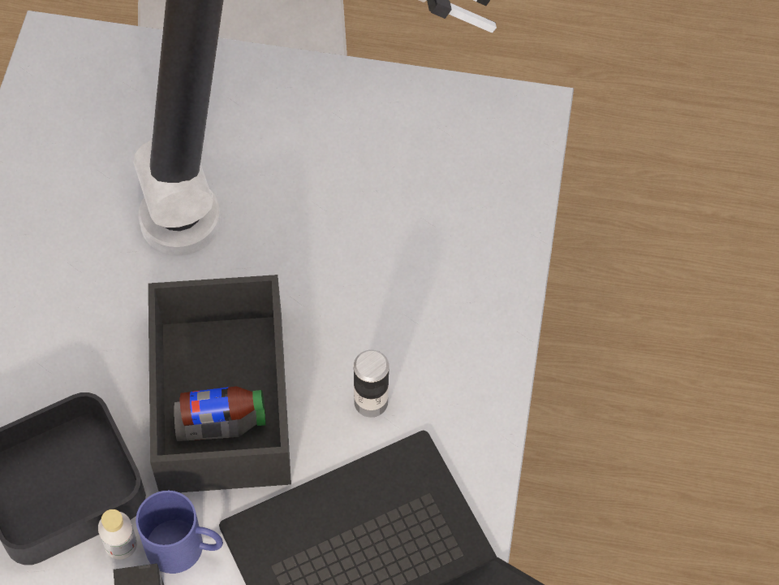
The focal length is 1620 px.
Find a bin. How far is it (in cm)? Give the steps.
Pixel: (62, 478)
Edges: (27, 415), (85, 539)
Apparent span = √((85 - 27)² + (539 - 415)²) = 137 px
Physical span ≈ 21.0 cm
Distance = focal length × physical span / apparent span = 1620 × 21.0 / 137 = 248.3 cm
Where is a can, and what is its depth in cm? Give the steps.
Pixel: (371, 383)
Edges: (354, 383), (388, 383)
Apparent span = 388 - 354 = 34 px
Physical span ≈ 5.1 cm
Distance = focal length × physical span / apparent span = 1620 × 5.1 / 34 = 243.0 cm
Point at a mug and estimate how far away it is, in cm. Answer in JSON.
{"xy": [172, 531], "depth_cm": 242.4}
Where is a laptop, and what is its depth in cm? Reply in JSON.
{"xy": [370, 527], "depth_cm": 242.2}
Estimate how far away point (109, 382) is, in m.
2.549
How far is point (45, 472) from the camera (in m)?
2.470
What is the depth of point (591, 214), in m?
3.771
